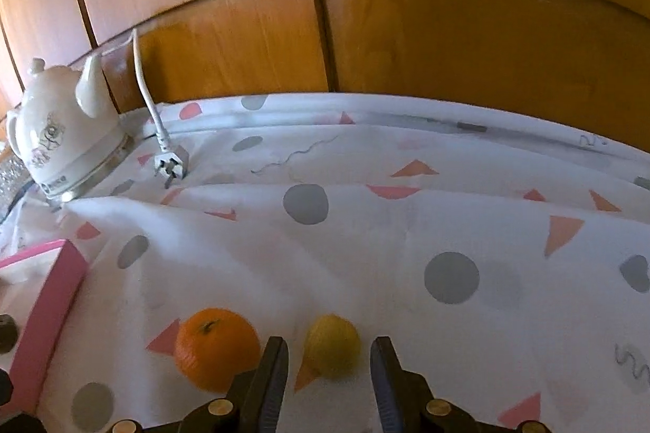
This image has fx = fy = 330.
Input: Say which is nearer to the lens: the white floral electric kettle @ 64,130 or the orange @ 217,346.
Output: The orange
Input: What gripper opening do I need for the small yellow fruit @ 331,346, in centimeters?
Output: 2.5 cm
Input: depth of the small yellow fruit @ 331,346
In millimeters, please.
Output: 134 mm
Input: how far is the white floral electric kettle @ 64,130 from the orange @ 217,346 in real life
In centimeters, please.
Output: 34.1 cm
